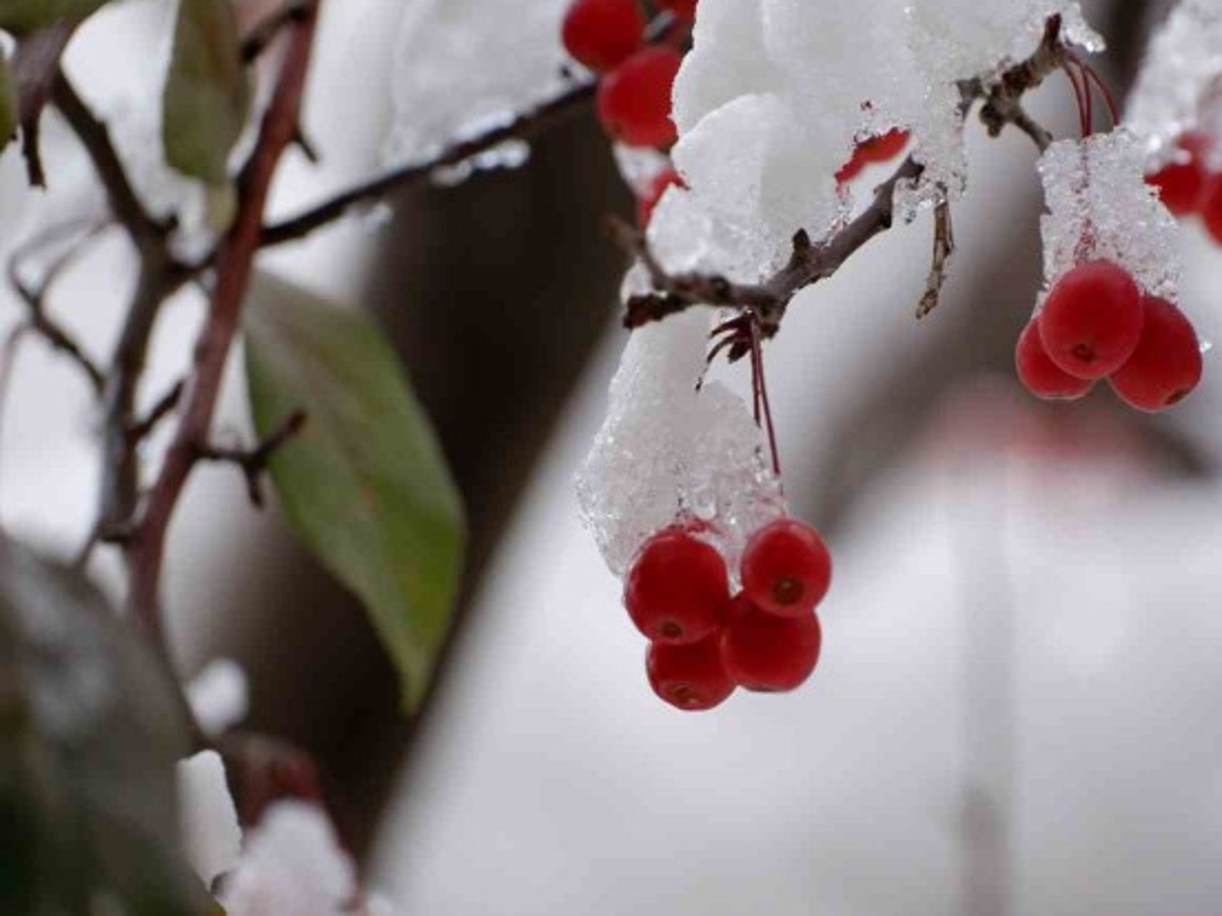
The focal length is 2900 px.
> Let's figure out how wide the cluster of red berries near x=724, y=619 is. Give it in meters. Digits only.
0.018
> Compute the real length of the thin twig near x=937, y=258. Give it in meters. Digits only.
0.011
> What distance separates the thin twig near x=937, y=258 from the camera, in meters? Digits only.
0.255
